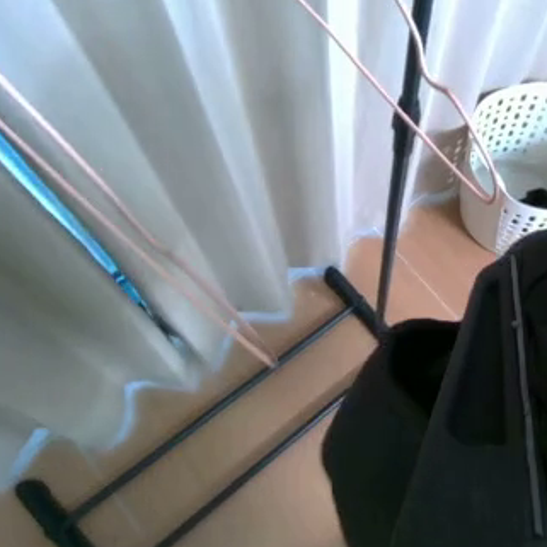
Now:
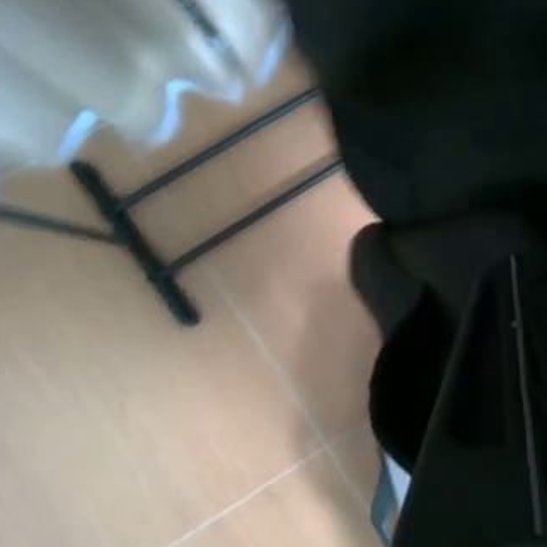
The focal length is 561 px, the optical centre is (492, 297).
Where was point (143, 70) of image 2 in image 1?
[106, 381]
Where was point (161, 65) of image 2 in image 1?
[122, 372]
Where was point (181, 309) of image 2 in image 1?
out of view
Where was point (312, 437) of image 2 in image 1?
out of view
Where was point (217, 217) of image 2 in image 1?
[175, 510]
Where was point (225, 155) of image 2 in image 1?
[183, 445]
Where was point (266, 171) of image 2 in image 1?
[225, 453]
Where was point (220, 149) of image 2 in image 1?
[178, 440]
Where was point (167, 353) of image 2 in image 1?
out of view
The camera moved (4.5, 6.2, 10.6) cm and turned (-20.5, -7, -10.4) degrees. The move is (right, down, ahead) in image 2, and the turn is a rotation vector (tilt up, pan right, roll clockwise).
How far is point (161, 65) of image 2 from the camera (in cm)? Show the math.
Same point in image 1: (122, 372)
Lens distortion: small
Corrected for the turn = (122, 372) rotated by (20.5, 7, 10.4) degrees = (213, 111)
Parallax in x = 213 − 161 = 52 px
Pixels from centre = 213 − 492 = -279 px
Depth = (focal length × move right − pixels from centre × move ahead) / parallax = (561 × 4.5 − (-279) × 10.6) / 52 = (2524.5 − (-2957.4)) / 52 = 5481.9 / 52 = 105.4 cm
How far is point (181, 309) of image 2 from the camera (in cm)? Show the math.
Same point in image 1: out of view, so can't triangulate
Estimated depth ≈ 115.0 cm
